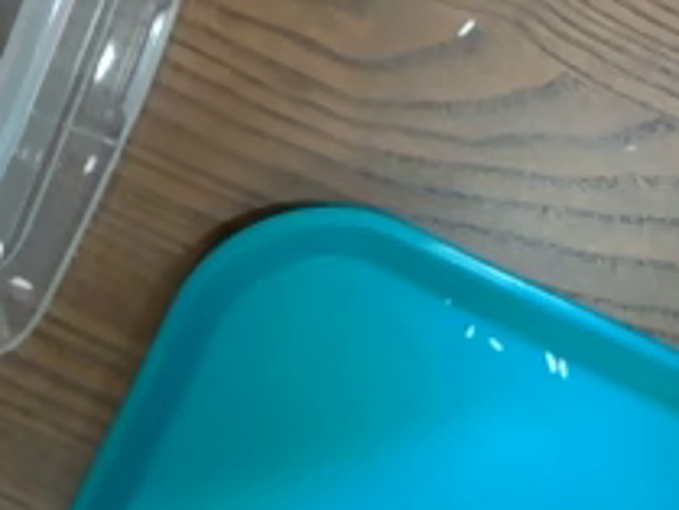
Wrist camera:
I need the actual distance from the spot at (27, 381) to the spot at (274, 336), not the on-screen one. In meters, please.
~0.072 meters

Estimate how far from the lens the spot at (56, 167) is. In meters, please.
~0.297 meters

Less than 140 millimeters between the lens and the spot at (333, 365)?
no

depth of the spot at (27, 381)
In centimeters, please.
~30.4 centimeters

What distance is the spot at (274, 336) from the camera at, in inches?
~12.0 inches

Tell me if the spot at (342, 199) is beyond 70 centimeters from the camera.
no

